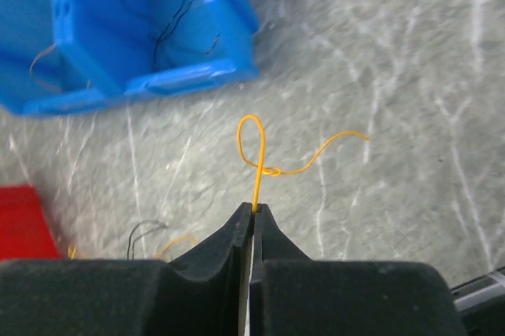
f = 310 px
From where this photo was taken, how far away is the red bin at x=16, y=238? (in centimetres) Digits only.
38.2
How much left-right adjustment before the fingers are lined up with the red bin? (in centimetres) Digits only. Count left as positive.
+30.5
